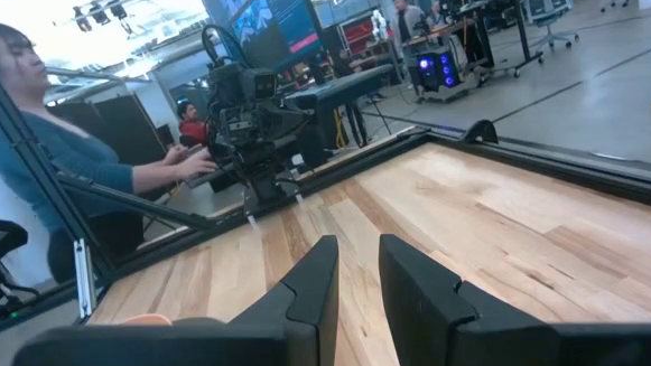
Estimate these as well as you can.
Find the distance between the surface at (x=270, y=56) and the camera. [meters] approx. 1.23 m
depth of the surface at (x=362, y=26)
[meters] approx. 4.88 m
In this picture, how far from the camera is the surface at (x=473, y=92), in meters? approx. 4.46 m
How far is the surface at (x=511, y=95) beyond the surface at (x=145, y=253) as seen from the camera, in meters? approx. 3.02 m
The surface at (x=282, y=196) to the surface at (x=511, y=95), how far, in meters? approx. 3.77 m
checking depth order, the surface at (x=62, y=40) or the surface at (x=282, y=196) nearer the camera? the surface at (x=282, y=196)
